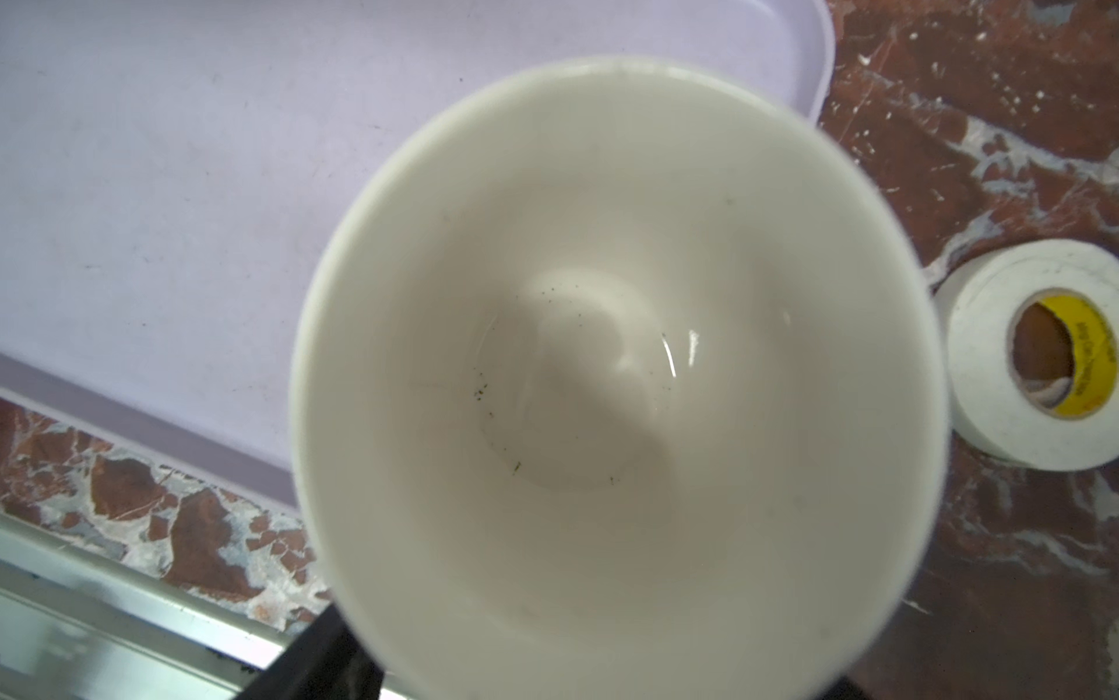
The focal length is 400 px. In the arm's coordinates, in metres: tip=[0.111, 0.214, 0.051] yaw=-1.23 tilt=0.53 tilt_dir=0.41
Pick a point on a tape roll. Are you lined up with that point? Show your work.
Tape roll: pixel (985, 419)
Where the gripper would land: (545, 513)
Offset right in the picture ~ 0.147 m
Offset up in the picture ~ 0.032 m
Picture right, in the arm's axes = (cos(yaw), sin(yaw)) = (cos(-1.23), sin(-1.23)) = (0.334, -0.942)
Picture up, in the arm's axes = (-sin(yaw), cos(yaw)) = (0.942, 0.334)
Move = offset right * picture right + offset up * picture up = 0.147 * (0.334, -0.942) + 0.032 * (0.942, 0.334) = (0.079, -0.128) m
New position = tip + move = (0.111, 0.214) + (0.079, -0.128) = (0.190, 0.086) m
Distance to move = sqrt(0.079**2 + (-0.128)**2) = 0.150 m
Lined up (within 0.02 m)? 0.150 >= 0.02, so no
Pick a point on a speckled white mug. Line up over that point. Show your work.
Speckled white mug: pixel (619, 404)
Where the gripper would land: (545, 513)
Offset right in the picture ~ 0.025 m
Offset up in the picture ~ 0.037 m
Picture right, in the arm's axes = (cos(yaw), sin(yaw)) = (cos(-1.23), sin(-1.23)) = (0.334, -0.942)
Picture up, in the arm's axes = (-sin(yaw), cos(yaw)) = (0.942, 0.334)
Move = offset right * picture right + offset up * picture up = 0.025 * (0.334, -0.942) + 0.037 * (0.942, 0.334) = (0.043, -0.011) m
New position = tip + move = (0.111, 0.214) + (0.043, -0.011) = (0.154, 0.203) m
Distance to move = sqrt(0.043**2 + (-0.011)**2) = 0.044 m
Lined up to begin with (within 0.02 m)? 0.044 >= 0.02, so no
